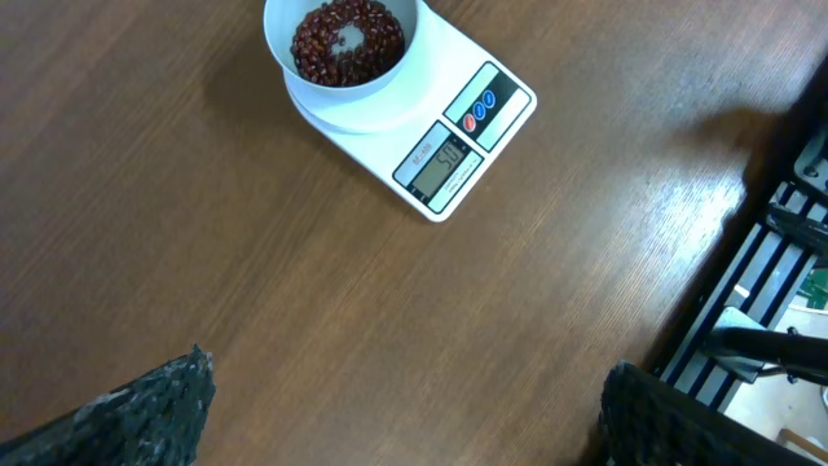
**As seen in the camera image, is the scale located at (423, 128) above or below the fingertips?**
above

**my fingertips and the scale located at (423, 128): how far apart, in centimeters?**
around 30.9 cm

